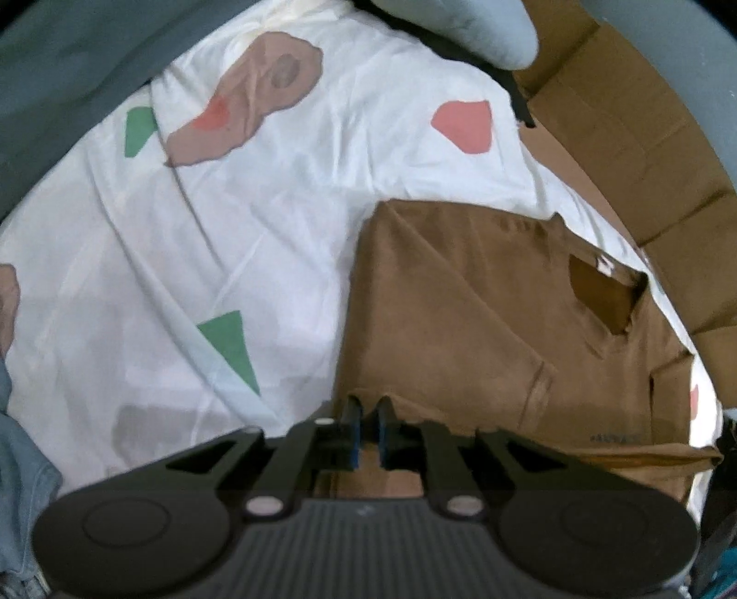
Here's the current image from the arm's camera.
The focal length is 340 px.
[INFO] point (174,385) camera distance: 0.172 metres
[INFO] lens-to-point (515,222) distance: 0.273 metres
[INFO] point (609,163) depth estimate: 0.389 metres
[INFO] point (358,217) distance from point (515,222): 0.148 metres
[INFO] range delta point (614,298) minus point (512,44): 0.060 metres
